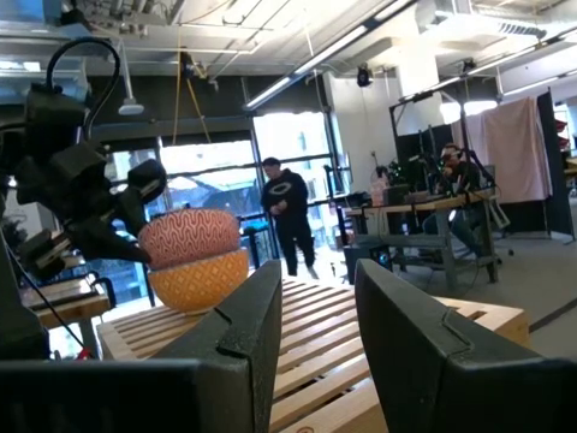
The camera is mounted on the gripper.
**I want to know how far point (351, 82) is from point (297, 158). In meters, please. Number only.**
1.17

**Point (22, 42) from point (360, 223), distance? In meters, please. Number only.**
3.24

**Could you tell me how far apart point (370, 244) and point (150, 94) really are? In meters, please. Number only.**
2.94

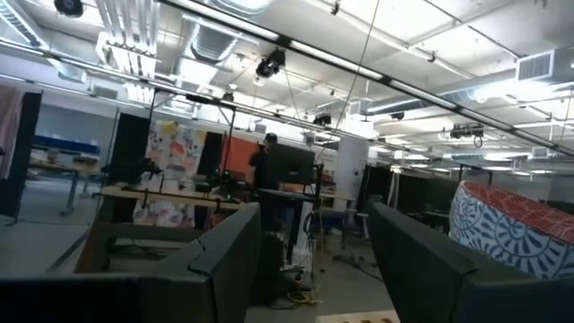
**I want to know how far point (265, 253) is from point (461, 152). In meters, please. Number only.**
4.61

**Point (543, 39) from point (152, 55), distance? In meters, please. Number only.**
4.68

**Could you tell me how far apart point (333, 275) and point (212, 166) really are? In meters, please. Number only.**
2.54

